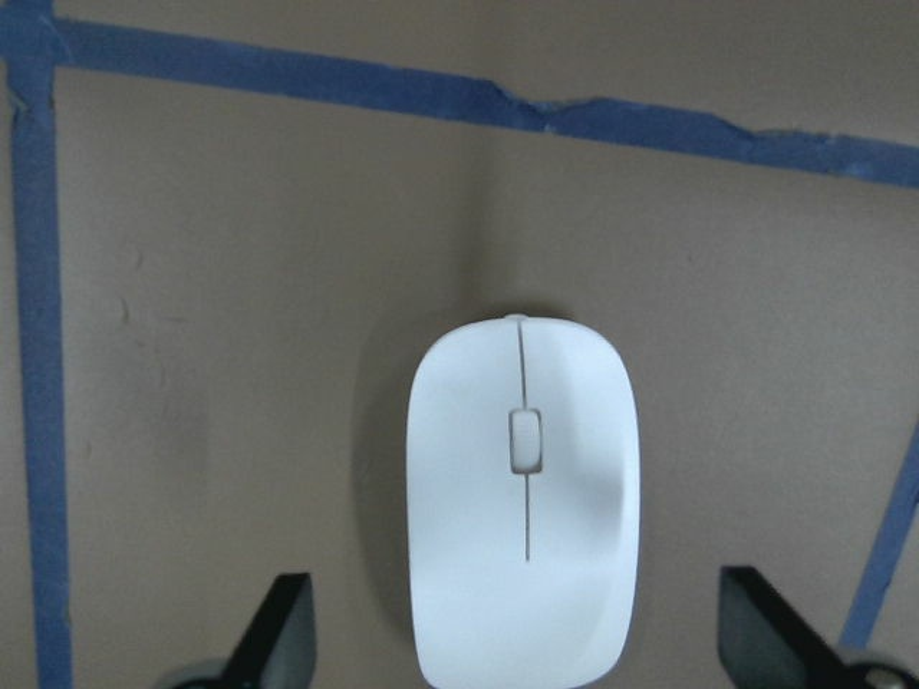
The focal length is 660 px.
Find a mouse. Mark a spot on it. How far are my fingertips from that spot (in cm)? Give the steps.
Where the fingertips would meet: pixel (513, 589), depth ≈ 16.0 cm
Mouse: pixel (524, 481), depth ≈ 16.0 cm
Forward = object depth - fingertip depth = 16.0 - 16.0 = 0.0 cm
Right of the fingertips ≈ 0.3 cm
Down from the fingertips ≈ -2.6 cm
Total distance = √(forward² + right² + down²) = √(0.0² + 0.3² + (-2.6)²) = 2.6 cm
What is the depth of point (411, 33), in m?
0.149
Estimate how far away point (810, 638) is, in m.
0.115
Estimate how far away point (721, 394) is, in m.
0.179
